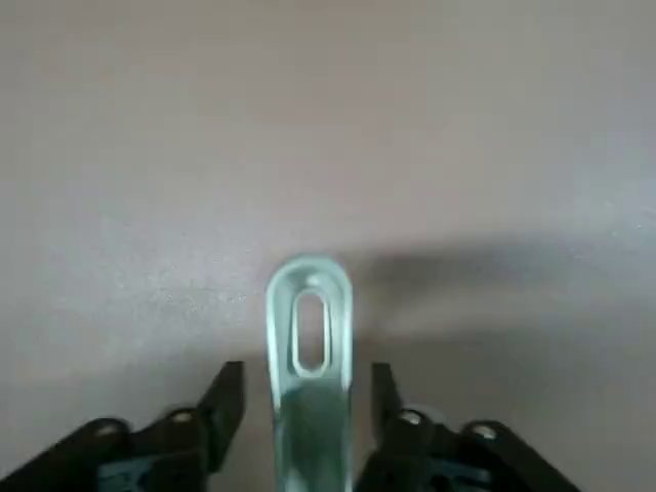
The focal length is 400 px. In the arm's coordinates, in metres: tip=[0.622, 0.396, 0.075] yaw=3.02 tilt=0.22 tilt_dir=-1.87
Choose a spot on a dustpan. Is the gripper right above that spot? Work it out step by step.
Dustpan: at (313, 394)
Spot straight below the gripper: (308, 380)
Offset right in the picture ~ 0.002 m
Offset up in the picture ~ -0.004 m
Picture right, in the arm's axes = (cos(yaw), sin(yaw)) = (cos(3.02), sin(3.02)) = (-0.993, 0.121)
Picture up, in the arm's axes = (-sin(yaw), cos(yaw)) = (-0.121, -0.993)
Move = offset right * picture right + offset up * picture up = 0.002 * (-0.993, 0.121) + (-0.004) * (-0.121, -0.993) = (-0.002, 0.004) m
Target = tip + move = (0.622, 0.396) + (-0.002, 0.004) = (0.620, 0.400) m
Length of the move = sqrt((-0.002)**2 + 0.004**2) = 0.004 m
Lined up (within 0.02 m)? 0.004 < 0.02, so yes
